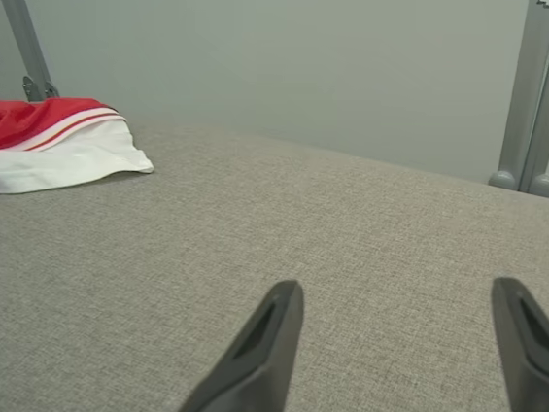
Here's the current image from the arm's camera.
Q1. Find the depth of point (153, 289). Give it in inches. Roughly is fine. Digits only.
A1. 11

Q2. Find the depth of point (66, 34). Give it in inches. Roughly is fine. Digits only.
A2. 40

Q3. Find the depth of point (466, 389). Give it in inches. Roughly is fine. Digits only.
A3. 8

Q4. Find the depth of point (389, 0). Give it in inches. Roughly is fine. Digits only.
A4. 25

